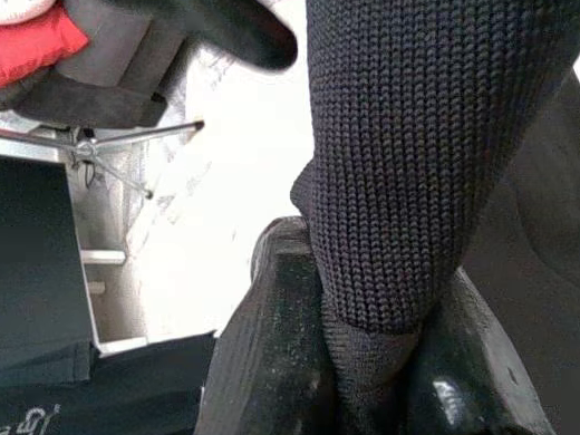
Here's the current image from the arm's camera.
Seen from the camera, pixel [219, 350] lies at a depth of 6.1 cm.
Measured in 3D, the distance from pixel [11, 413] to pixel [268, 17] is 98.6 cm.
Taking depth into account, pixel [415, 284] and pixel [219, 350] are 2.7 cm apart.
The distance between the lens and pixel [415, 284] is 5.4 cm.
